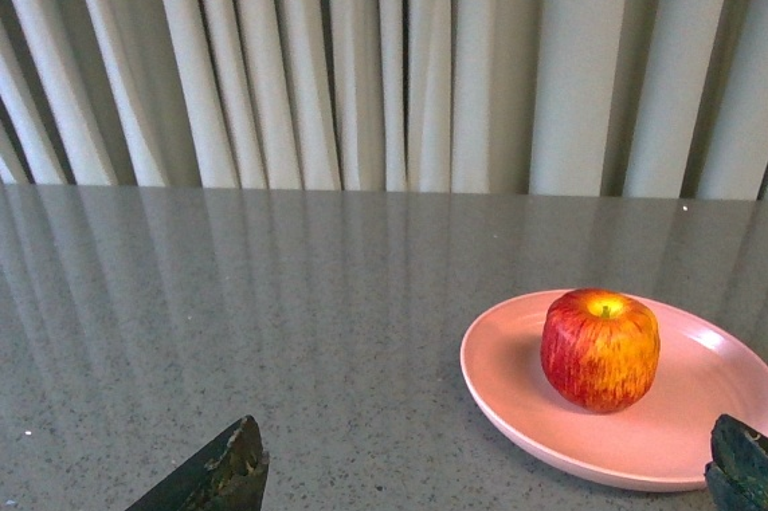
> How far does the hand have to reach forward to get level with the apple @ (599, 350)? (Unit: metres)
0.168 metres
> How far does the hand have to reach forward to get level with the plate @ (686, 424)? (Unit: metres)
0.169 metres
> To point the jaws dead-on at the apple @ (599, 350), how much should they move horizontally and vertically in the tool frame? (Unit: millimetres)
right: 85 millimetres and down: 98 millimetres
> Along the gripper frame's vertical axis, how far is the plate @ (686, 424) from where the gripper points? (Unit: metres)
down: 0.152 metres
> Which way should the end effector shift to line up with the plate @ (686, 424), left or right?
right
